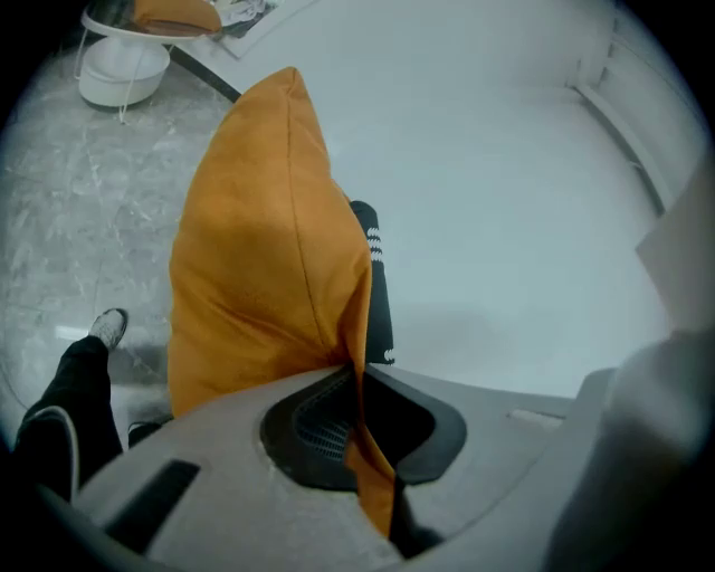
depth to point [369, 194]: 94 centimeters
point [393, 172] depth from viewpoint: 89 centimeters
point [447, 178] depth: 77 centimeters
range to point [460, 282]: 70 centimeters
point [393, 172] distance from point [450, 152]: 37 centimeters
point [378, 164] vs point [384, 350] closest: point [384, 350]
point [450, 152] camera range: 77 centimeters
